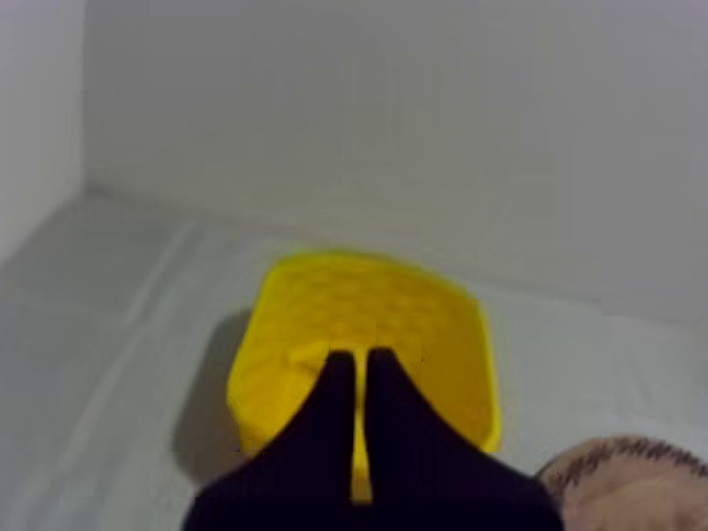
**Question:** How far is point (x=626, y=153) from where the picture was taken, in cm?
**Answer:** I'd estimate 59.0 cm.

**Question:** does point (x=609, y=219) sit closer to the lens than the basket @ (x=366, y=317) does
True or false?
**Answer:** false

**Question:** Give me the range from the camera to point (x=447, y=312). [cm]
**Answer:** Its depth is about 49.8 cm.

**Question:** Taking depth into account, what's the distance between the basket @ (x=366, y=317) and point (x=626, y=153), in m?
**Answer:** Around 0.371 m, point to point.

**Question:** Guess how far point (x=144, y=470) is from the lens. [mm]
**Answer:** Somewhere near 397 mm.

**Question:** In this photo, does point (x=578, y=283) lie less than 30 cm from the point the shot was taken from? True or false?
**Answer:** false

